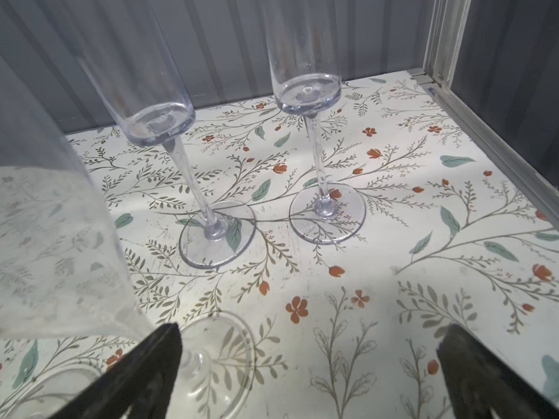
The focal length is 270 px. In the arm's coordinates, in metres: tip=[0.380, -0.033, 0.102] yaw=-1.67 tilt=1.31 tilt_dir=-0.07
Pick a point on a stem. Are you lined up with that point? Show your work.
Stem: pixel (174, 143)
Going straight down, the gripper lands at: (323, 402)
Error right in the picture ≈ -0.087 m
Error up in the picture ≈ 0.112 m
Picture right, in the arm's axes = (cos(yaw), sin(yaw)) = (cos(-1.67), sin(-1.67)) = (-0.099, -0.995)
Picture up, in the arm's axes = (-sin(yaw), cos(yaw)) = (0.995, -0.099)
Move = error right × picture right + error up × picture up = -0.087 × (-0.099, -0.995) + 0.112 × (0.995, -0.099) = (0.120, 0.075) m
Goal = tip + move = (0.380, -0.033) + (0.120, 0.075) = (0.500, 0.042) m
Length of the move = √(0.120² + 0.075²) = 0.142 m
Lined up (within 0.02 m)? 0.142 ≥ 0.02, so no
